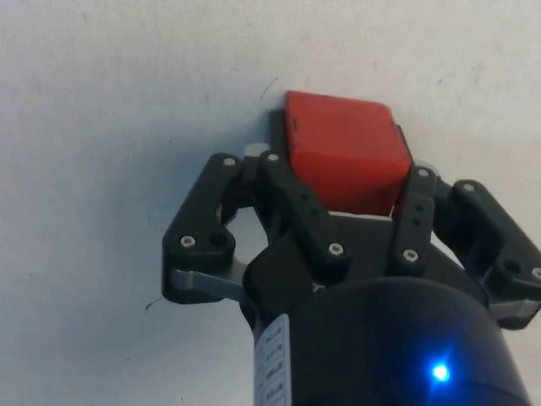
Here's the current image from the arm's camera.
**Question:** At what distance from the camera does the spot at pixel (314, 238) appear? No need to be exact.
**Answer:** Around 149 mm.

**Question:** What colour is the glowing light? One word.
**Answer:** blue

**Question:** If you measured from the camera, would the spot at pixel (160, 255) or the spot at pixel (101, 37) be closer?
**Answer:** The spot at pixel (101, 37) is closest.

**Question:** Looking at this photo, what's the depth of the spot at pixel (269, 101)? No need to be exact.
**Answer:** The depth is 247 mm.

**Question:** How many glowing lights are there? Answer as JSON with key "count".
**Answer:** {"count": 1}

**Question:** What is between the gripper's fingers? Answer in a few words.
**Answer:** a red block

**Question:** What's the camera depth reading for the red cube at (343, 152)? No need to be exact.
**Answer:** The red cube at (343, 152) sits about 201 mm away.

